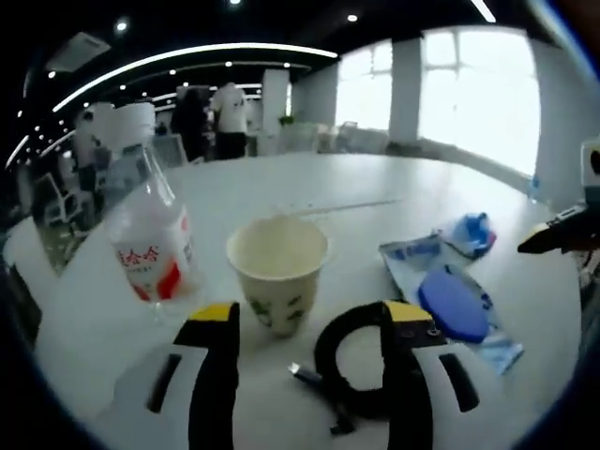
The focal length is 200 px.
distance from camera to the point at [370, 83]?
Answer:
290.1 cm
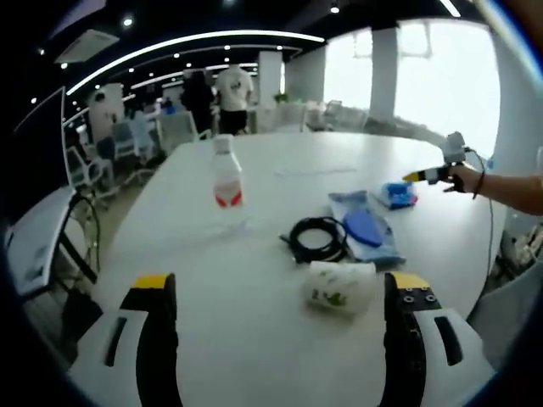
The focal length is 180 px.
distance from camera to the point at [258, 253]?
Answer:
28.9 cm
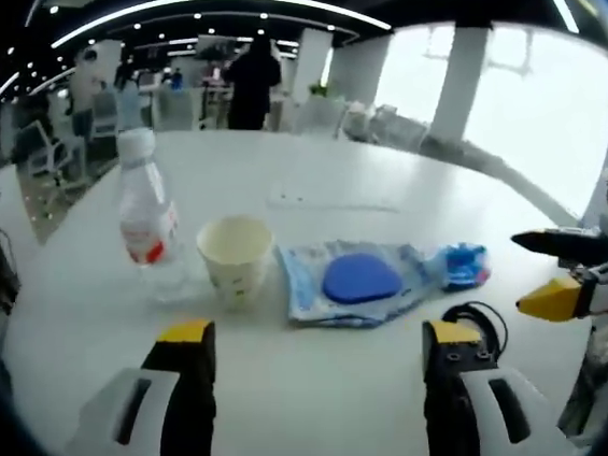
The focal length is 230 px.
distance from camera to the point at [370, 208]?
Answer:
46.4 cm
